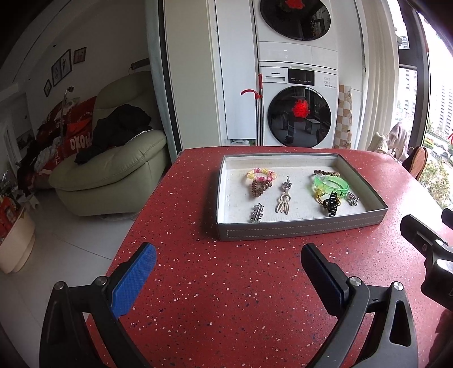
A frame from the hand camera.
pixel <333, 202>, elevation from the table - 2.5 centimeters.
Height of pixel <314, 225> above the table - 2.4 centimeters.
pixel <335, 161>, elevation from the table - 1.5 centimeters.
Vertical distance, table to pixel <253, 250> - 0.0 centimeters.
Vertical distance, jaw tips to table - 9.5 centimeters.
